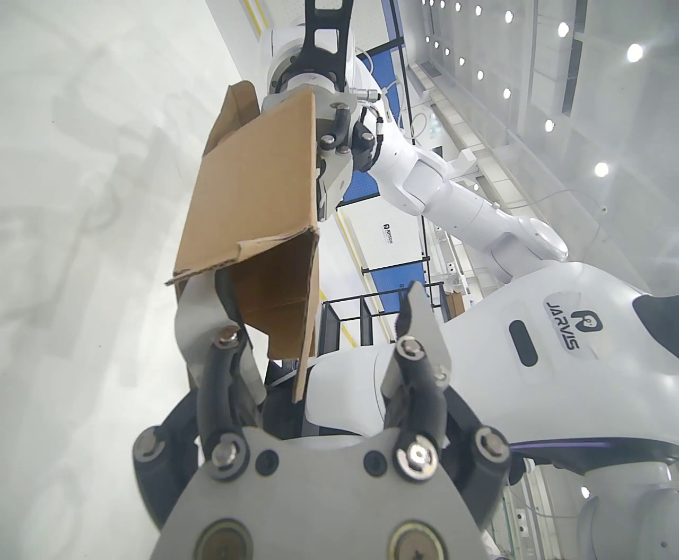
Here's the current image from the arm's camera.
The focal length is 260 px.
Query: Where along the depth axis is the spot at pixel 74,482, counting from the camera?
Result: About 0.166 meters
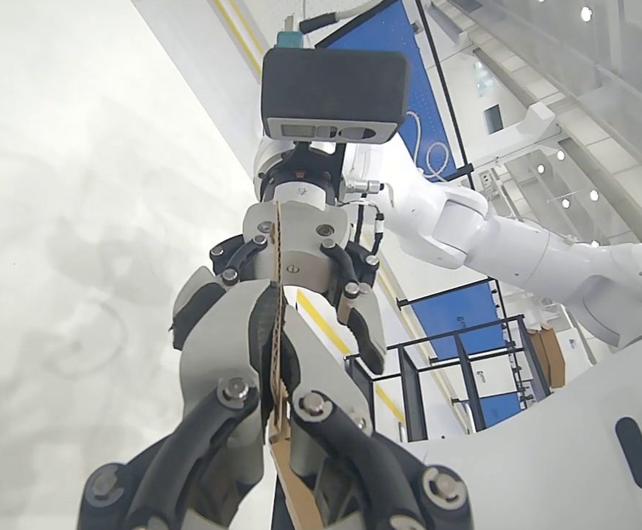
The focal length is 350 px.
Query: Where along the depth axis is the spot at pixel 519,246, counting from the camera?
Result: About 0.502 meters
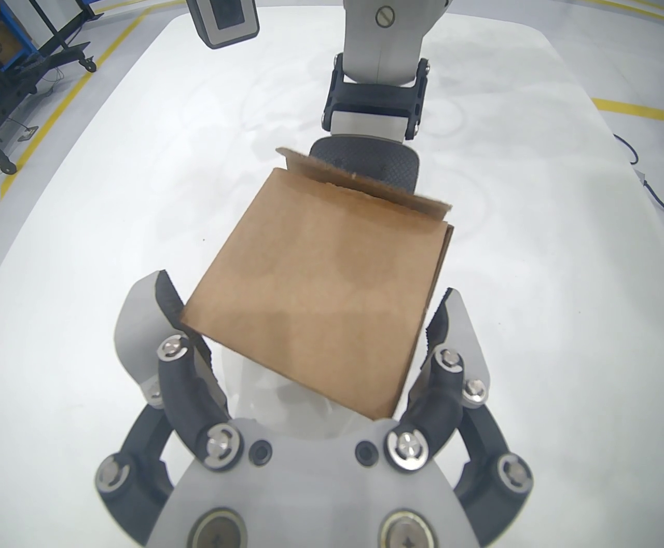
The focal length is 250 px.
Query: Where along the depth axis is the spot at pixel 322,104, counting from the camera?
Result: About 0.259 meters
